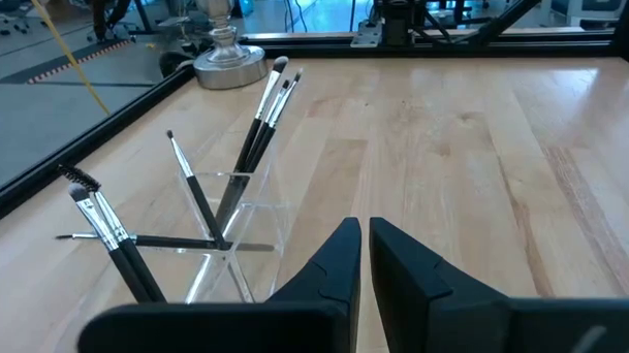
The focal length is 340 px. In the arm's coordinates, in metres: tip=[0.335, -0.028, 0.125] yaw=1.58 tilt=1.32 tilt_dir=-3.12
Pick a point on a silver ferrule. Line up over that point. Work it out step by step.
Silver ferrule: pixel (85, 204)
Where the gripper would land: below the image
Gap right in the image ≈ -0.138 m
Gap up in the image ≈ 0.053 m
Image right, in the arm's axes = (cos(yaw), sin(yaw)) = (cos(1.58), sin(1.58)) = (-0.009, 1.000)
Image up, in the arm's axes = (-sin(yaw), cos(yaw)) = (-1.000, -0.009)
Move = gap right × image right + gap up × image up = -0.138 × (-0.009, 1.000) + 0.053 × (-1.000, -0.009) = (-0.052, -0.138) m
Target = tip + move = (0.335, -0.028) + (-0.052, -0.138) = (0.283, -0.166) m
Length of the move = √((-0.052)² + (-0.138)²) = 0.147 m
Lined up before the move (within 0.02 m)? 0.147 ≥ 0.02, so no
